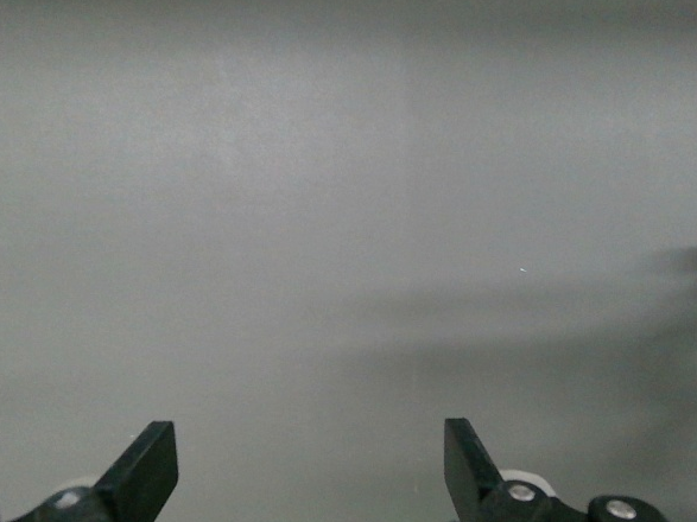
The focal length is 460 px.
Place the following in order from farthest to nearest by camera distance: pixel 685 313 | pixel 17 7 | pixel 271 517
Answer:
pixel 271 517 > pixel 685 313 > pixel 17 7

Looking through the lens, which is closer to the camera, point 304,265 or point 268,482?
point 304,265

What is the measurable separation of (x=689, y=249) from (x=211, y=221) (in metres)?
0.59

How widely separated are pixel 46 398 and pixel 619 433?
2.505 feet

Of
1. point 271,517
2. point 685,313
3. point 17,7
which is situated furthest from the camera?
point 271,517

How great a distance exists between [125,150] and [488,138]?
0.43m

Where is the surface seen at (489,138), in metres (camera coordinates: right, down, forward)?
(0.166, -0.144, 0.546)

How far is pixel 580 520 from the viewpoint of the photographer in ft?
0.33

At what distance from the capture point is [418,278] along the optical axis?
572mm

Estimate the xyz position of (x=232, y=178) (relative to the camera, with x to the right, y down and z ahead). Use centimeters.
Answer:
(-13.9, -9.9, 55.1)

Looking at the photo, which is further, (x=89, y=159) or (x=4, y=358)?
(x=4, y=358)

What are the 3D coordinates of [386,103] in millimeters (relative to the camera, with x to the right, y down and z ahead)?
(44, -182, 539)

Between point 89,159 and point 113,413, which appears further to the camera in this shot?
point 113,413

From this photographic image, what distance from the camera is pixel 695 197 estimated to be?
0.56m

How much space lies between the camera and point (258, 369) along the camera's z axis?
1.935ft

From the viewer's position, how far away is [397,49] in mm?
530

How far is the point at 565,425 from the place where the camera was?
605 millimetres

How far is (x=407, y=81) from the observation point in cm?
53.6

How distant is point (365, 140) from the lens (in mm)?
546

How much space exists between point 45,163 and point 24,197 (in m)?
0.05

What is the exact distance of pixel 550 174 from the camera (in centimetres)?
55.4

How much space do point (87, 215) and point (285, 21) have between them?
0.33 m

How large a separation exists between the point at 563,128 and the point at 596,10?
13.1cm
